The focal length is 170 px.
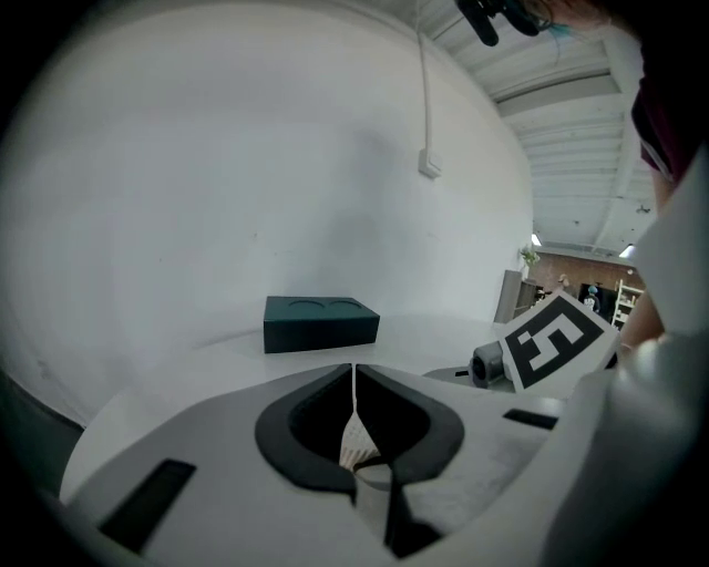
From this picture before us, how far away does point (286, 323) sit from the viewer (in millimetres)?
275

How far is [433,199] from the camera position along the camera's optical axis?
56.3 cm

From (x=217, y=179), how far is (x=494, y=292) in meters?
1.505

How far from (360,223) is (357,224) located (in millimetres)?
11

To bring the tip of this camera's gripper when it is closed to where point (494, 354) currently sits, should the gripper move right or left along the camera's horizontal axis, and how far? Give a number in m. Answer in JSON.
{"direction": "right", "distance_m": 0.089}

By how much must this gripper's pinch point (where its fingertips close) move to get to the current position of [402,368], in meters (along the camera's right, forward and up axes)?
(0.084, 0.183, -0.109)

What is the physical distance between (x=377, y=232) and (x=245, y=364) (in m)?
0.457

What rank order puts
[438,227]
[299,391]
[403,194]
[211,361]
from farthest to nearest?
[438,227], [403,194], [211,361], [299,391]

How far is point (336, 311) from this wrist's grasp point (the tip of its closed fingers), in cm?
24.7

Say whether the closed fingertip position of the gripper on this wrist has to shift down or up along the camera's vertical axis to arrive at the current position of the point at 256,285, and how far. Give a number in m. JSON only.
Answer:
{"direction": "up", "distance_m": 0.049}

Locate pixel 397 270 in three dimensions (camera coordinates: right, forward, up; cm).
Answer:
(14.2, 54.4, 4.2)

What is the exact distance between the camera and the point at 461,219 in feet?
2.165

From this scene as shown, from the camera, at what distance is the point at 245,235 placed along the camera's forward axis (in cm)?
33.9

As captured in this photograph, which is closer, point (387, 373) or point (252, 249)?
point (387, 373)

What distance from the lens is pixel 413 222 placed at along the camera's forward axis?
1.769ft

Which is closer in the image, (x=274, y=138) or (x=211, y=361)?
(x=211, y=361)

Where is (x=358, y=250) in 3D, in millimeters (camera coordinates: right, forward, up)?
(11, 470, 93)

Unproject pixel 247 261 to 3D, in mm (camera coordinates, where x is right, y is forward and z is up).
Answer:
(-250, 352, 51)

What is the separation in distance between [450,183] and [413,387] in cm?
80.3

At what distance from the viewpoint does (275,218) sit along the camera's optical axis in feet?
1.185

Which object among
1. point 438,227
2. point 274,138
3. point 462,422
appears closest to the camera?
point 462,422

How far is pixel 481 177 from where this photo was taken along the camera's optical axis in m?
0.704

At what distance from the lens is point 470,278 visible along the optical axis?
77.0 centimetres

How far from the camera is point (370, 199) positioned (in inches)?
17.97

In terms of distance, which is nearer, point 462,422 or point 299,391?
point 462,422

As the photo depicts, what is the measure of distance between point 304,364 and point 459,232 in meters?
0.780

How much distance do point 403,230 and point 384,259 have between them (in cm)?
12.1
